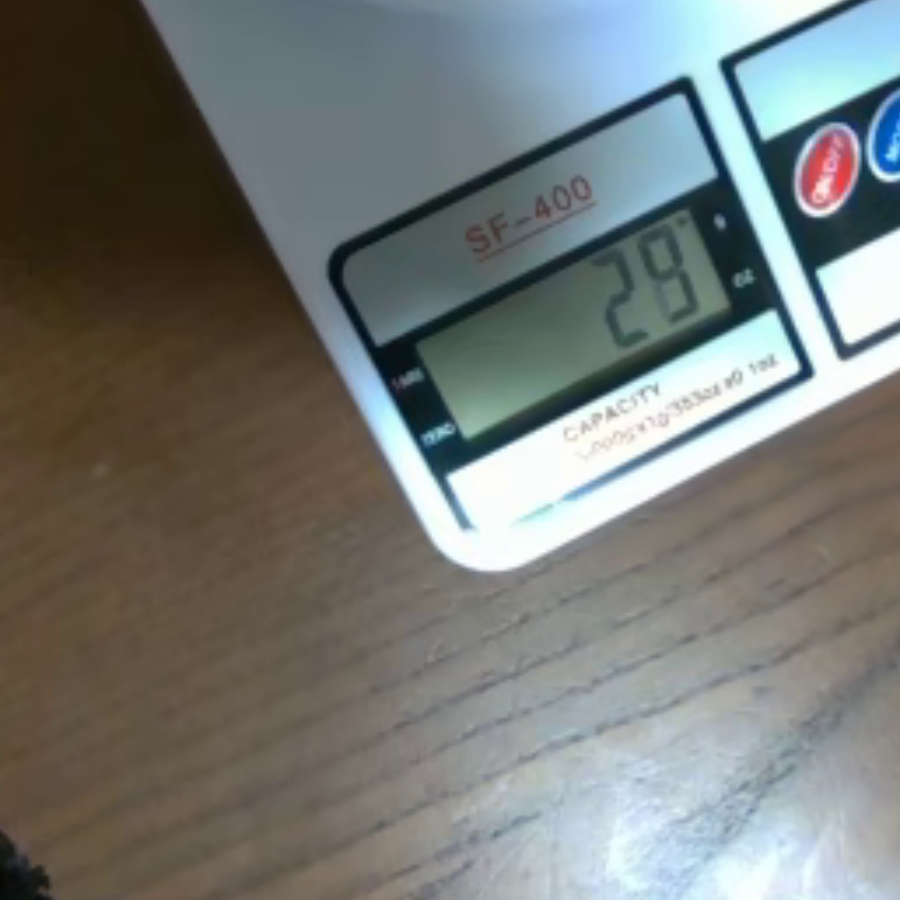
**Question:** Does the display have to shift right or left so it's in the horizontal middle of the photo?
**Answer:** Left.

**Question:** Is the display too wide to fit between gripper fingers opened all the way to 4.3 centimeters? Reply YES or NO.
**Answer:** NO.

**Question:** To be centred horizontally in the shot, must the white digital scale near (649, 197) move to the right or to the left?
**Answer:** Left.

